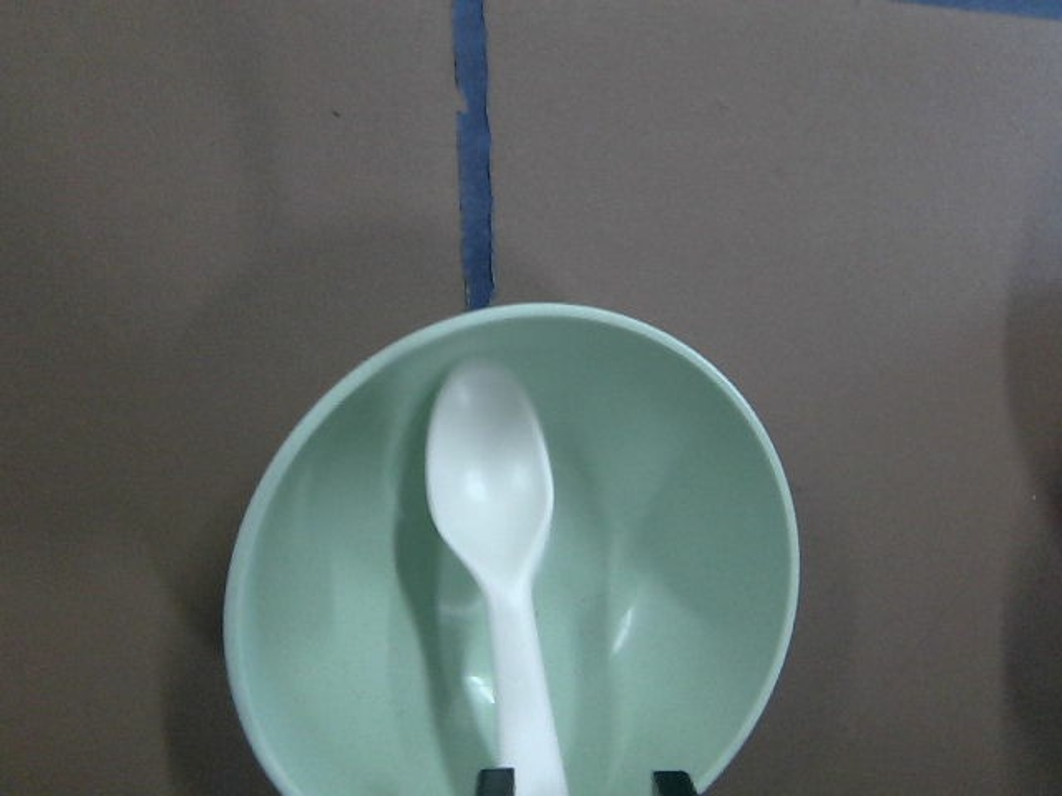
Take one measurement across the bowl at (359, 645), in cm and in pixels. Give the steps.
True span ≈ 13.2 cm
Edge pixels: (234, 549), (797, 549)
Apparent span = 797 - 234 = 563 px
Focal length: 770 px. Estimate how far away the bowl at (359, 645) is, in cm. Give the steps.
Distance = focal length * true span / apparent span = 770 * 13.2 / 563 = 18.1 cm
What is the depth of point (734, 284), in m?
0.244
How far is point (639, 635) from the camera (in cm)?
22.4
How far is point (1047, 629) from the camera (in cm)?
29.6
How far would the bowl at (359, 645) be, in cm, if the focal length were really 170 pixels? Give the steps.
Distance = focal length * true span / apparent span = 170 * 13.2 / 563 = 4.0 cm
